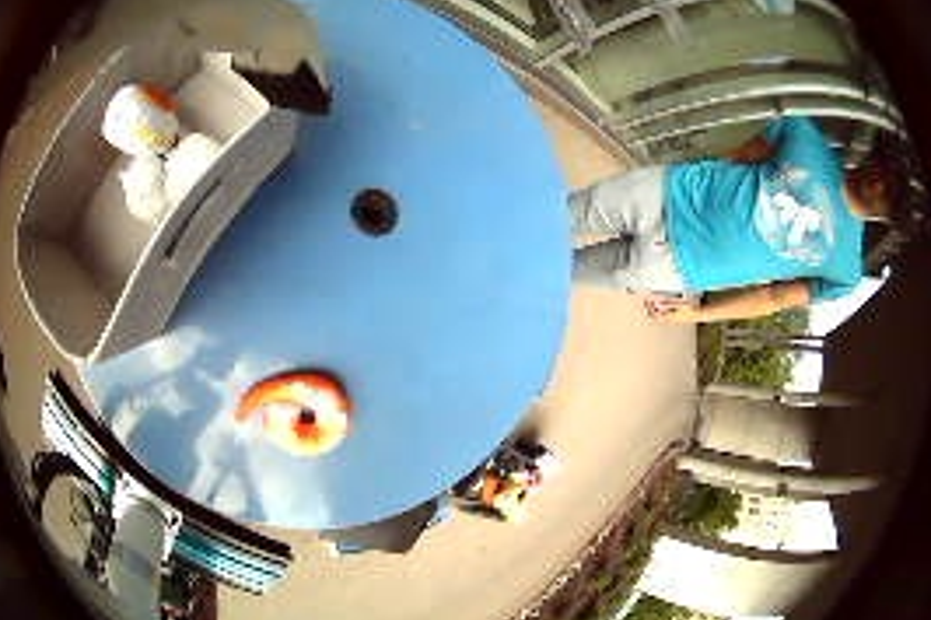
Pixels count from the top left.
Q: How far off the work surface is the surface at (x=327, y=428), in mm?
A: Approximately 38 millimetres.
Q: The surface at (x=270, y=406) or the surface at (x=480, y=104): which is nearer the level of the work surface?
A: The surface at (x=480, y=104).
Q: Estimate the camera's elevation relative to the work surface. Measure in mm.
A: Approximately 381 millimetres.
